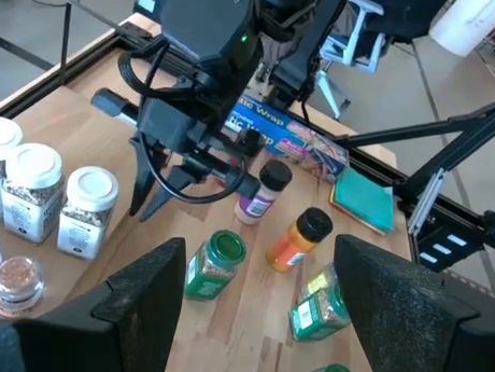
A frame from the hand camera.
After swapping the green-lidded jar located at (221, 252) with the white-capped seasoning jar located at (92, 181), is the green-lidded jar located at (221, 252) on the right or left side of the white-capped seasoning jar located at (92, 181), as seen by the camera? left
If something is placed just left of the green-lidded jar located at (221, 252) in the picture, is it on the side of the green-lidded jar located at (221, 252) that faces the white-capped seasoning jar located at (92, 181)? yes
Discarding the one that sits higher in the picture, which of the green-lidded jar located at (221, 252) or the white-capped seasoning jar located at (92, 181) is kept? the green-lidded jar
